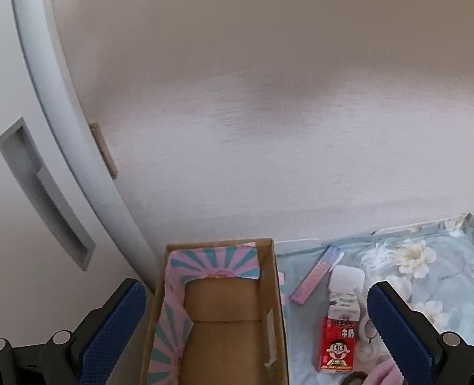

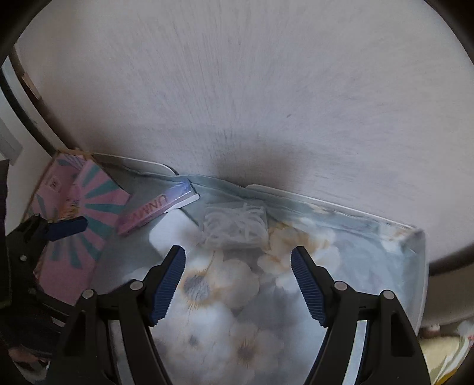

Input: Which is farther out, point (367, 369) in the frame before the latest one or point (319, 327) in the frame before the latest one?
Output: Point (319, 327) in the frame before the latest one
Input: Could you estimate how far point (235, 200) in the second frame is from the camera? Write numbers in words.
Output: Two hundred twenty-five millimetres
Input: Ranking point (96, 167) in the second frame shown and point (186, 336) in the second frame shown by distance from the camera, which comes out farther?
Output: Point (96, 167) in the second frame shown
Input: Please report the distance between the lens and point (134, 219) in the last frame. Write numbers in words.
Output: Two hundred twenty-nine millimetres
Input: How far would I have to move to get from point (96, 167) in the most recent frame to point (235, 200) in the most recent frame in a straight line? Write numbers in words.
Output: One hundred ninety-eight millimetres
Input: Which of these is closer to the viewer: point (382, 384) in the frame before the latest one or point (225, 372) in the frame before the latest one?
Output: Point (382, 384) in the frame before the latest one
